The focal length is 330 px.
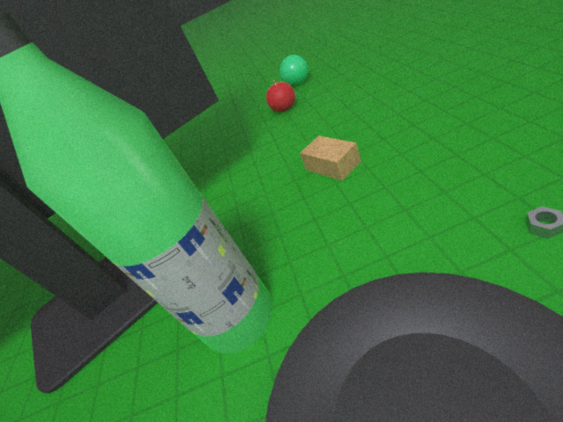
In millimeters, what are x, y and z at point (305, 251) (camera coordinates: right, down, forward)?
(30, 49, 399)

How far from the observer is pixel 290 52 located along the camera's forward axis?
985mm

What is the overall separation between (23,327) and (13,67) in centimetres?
47.6

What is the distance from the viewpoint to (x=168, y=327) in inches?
15.39

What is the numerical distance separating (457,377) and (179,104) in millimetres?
424

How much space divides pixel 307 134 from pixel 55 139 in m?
0.46

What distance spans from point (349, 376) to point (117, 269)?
0.38 metres

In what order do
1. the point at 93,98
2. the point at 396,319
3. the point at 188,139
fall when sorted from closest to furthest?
the point at 93,98, the point at 396,319, the point at 188,139

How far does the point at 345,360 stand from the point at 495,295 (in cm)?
13.7

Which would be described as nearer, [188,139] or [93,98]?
[93,98]

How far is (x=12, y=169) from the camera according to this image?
350 mm

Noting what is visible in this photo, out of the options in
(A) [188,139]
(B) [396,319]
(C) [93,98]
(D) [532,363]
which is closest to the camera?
(C) [93,98]

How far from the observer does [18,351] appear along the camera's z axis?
0.46 m

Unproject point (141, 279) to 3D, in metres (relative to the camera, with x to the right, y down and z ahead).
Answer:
(-0.109, 0.053, 0.253)

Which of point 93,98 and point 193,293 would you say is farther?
point 193,293

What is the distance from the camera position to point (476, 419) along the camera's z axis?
0.23m

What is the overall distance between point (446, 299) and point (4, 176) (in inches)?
18.07

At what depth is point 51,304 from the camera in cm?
49.1

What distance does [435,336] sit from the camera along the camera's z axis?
0.27 metres

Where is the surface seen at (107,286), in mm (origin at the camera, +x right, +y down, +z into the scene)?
(-230, 100, 432)

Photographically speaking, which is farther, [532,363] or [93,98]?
[532,363]

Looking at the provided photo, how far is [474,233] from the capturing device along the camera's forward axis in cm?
33.4

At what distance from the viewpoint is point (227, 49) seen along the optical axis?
1308 millimetres
